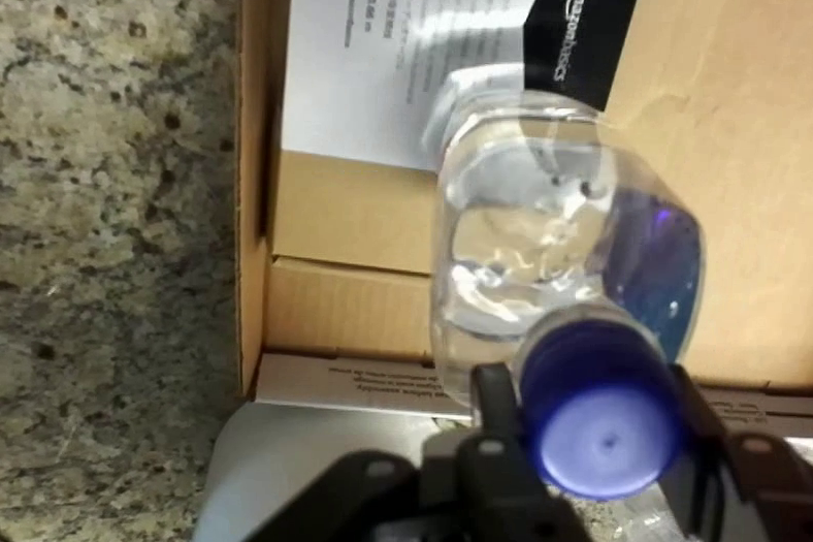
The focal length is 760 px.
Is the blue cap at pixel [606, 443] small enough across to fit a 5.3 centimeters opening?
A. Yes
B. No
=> A
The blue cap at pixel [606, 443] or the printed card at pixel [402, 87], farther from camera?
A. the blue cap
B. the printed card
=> B
